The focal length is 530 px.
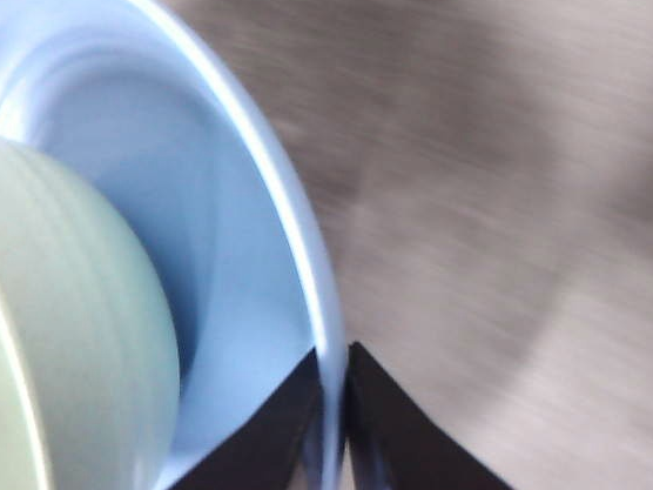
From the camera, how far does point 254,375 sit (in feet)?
0.457

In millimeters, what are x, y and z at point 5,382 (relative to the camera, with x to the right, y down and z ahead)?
(-103, 44, 173)

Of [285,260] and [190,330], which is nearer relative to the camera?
[285,260]

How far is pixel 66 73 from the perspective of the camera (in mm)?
155

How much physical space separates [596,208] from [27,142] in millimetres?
170

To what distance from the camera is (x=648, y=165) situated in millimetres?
138

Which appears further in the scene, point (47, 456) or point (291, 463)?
point (47, 456)

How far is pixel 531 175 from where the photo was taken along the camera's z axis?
153mm

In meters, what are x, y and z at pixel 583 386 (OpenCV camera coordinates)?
(0.073, 0.040, 0.151)

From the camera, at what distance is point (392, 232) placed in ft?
0.585

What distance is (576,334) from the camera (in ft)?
0.495

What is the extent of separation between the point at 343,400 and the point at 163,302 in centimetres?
6.3

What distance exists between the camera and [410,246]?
0.575 ft

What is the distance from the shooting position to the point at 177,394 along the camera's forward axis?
145 millimetres

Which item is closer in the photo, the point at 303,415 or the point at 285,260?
the point at 303,415

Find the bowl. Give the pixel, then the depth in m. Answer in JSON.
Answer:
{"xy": [46, 341], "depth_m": 0.102}

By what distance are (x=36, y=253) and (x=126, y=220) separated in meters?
0.054

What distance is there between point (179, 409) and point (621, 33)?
0.160 meters
